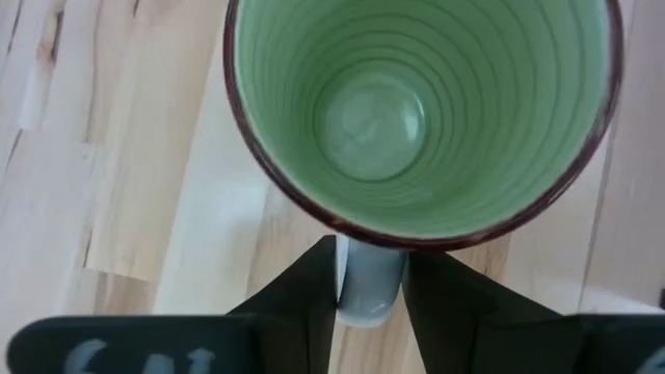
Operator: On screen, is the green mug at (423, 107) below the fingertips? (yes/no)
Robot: No.
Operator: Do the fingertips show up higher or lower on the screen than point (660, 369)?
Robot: Higher.
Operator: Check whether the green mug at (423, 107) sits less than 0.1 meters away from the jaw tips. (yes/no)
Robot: Yes.
